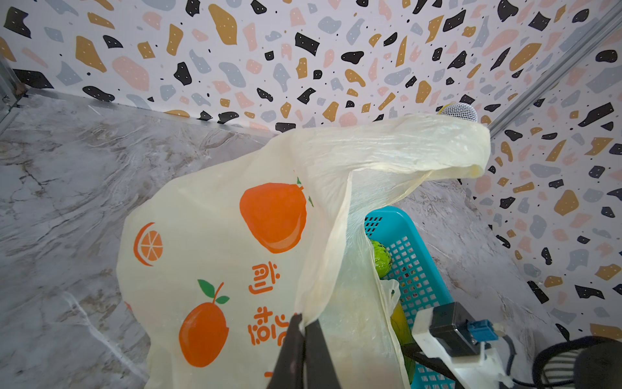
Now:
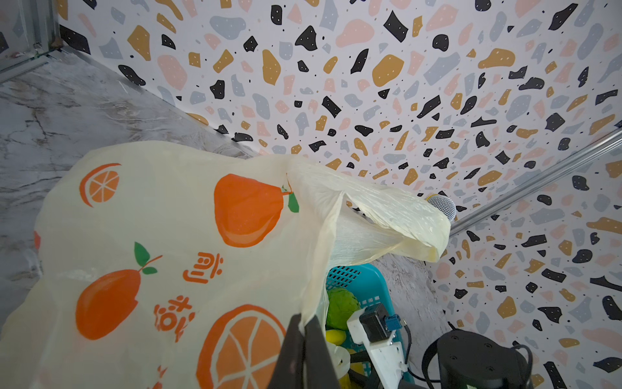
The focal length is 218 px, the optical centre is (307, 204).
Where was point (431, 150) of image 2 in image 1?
[440, 49]
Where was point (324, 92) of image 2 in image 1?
[292, 29]
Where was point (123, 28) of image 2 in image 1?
[66, 46]
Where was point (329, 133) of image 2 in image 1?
[315, 76]
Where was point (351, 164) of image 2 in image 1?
[350, 103]
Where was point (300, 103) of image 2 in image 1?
[272, 54]
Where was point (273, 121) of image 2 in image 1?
[250, 86]
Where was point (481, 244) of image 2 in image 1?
[525, 140]
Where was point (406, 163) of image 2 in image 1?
[414, 78]
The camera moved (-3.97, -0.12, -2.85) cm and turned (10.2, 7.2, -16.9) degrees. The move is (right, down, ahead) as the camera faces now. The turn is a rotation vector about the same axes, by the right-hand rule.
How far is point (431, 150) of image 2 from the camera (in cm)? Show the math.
Same point in image 1: (440, 49)
Lens distortion: small, but non-square pixels can throw off triangulation
Depth by eye ≈ 61.9 cm
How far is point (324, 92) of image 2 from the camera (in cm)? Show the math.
Same point in image 1: (292, 29)
Lens distortion: small, but non-square pixels can throw off triangulation
Depth by eye ≈ 50.1 cm
